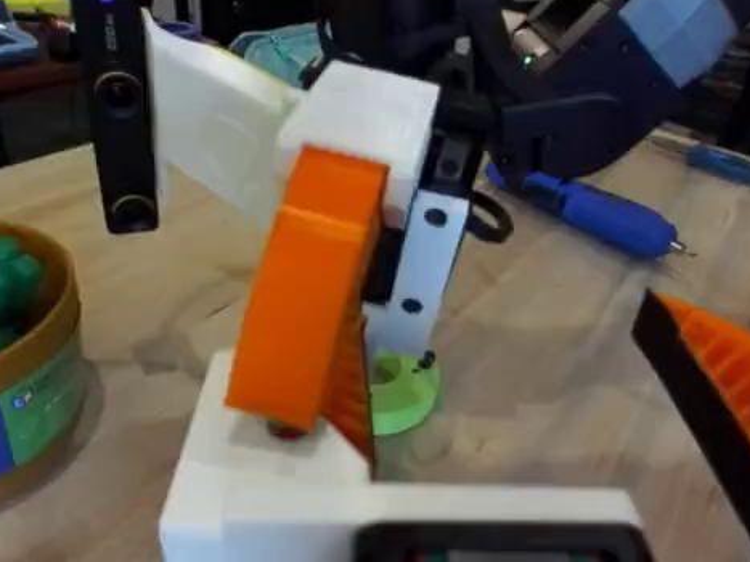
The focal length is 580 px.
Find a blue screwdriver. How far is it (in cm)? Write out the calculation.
Pixel: (606, 215)
Endpoints: (591, 234), (609, 195)
Size in the image = √((609 − 591)² + (234 − 195)²) = 43 px
Physical size ≈ 4.0 cm
Distance = focal length × physical size / size in the image = 580 × 4.0 / 43 = 54.0 cm
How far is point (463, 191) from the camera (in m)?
0.197
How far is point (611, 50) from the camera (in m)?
0.248
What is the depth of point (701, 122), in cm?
140.6
